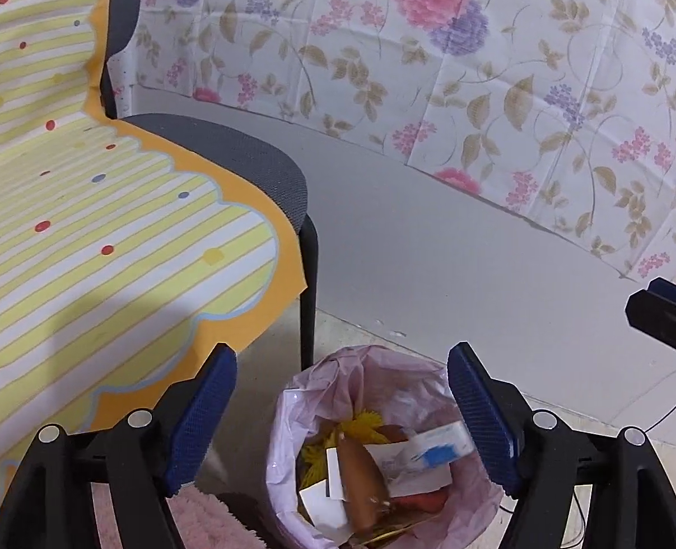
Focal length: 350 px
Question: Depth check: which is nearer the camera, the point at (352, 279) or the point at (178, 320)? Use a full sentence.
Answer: Out of the point at (352, 279) and the point at (178, 320), closest to the camera is the point at (178, 320).

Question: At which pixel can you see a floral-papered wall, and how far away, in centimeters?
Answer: (448, 19), 36.1 centimetres

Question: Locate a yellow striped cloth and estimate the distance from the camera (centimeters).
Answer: (56, 214), 20.6 centimetres

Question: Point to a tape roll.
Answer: There isn't a tape roll in this view.

